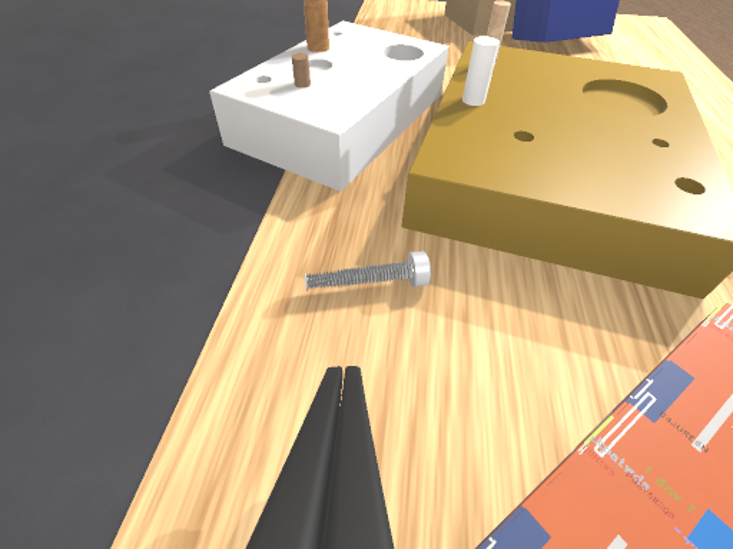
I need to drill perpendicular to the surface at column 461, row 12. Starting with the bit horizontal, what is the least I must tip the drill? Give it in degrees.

Approx. 0°.

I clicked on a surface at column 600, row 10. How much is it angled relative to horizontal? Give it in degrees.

Approx. 74°.

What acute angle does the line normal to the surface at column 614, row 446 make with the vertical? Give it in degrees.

Approx. 0°.

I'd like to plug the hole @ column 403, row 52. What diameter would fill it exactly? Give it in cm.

Approx. 3cm.

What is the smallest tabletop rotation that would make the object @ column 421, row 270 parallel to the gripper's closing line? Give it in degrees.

Approx. 9°.

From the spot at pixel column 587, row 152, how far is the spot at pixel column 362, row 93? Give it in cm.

Approx. 12cm.

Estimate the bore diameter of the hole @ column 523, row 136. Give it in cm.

Approx. 1cm.

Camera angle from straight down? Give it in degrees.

Approx. 41°.

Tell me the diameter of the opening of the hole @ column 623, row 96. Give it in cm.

Approx. 5cm.

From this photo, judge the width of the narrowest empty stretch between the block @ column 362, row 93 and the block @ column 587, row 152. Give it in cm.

Approx. 1cm.

